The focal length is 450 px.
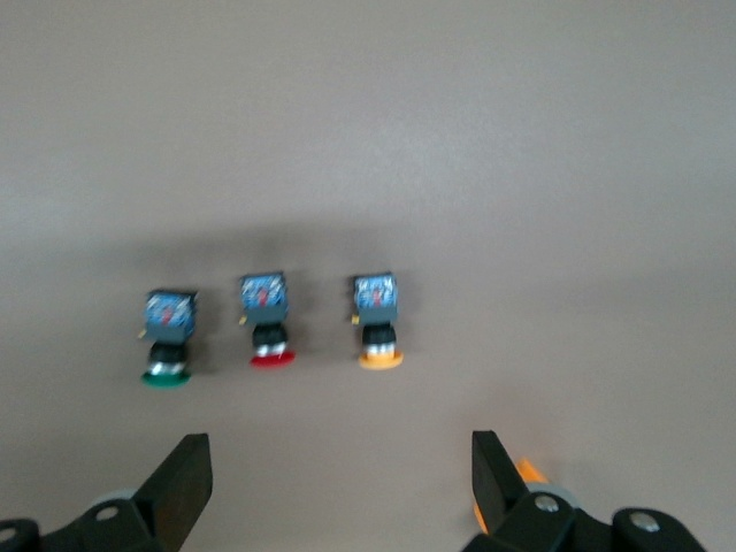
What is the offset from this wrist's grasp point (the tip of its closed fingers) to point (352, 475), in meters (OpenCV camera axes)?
(-0.007, 0.129, 0.259)

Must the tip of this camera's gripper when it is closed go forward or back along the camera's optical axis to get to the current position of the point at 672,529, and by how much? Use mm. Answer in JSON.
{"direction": "back", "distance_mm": 71}

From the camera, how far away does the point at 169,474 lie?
0.121m

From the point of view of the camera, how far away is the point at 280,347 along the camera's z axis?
0.371m

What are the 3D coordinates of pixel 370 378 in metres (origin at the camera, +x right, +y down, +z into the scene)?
(0.000, 0.093, 0.409)

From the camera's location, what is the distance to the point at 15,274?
0.369 metres

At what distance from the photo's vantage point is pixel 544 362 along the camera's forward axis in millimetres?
418

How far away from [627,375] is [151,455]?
0.455 meters

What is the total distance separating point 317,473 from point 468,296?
0.219 metres

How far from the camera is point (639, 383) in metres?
0.429

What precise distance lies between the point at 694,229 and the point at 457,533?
0.370 meters

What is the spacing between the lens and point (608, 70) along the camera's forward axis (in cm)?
37.7

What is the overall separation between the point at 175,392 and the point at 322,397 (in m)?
0.131

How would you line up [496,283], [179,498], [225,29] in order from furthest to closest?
[496,283] > [225,29] > [179,498]

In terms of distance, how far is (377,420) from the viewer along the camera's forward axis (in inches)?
16.37

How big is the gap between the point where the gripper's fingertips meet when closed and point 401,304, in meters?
0.241

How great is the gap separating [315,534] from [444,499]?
130 mm

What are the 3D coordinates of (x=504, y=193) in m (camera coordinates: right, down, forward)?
(0.117, -0.074, 0.389)

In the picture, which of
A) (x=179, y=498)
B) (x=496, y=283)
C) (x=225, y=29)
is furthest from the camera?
(x=496, y=283)

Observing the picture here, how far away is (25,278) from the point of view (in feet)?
1.214

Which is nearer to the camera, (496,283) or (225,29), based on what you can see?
(225,29)

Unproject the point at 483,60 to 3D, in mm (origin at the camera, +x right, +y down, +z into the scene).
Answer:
(94, -181, 368)

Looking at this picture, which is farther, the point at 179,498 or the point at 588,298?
the point at 588,298

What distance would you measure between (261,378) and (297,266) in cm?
10.8

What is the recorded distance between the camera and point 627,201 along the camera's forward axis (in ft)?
1.305

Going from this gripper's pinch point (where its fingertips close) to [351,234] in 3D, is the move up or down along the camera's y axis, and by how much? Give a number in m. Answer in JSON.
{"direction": "up", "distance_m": 0.098}
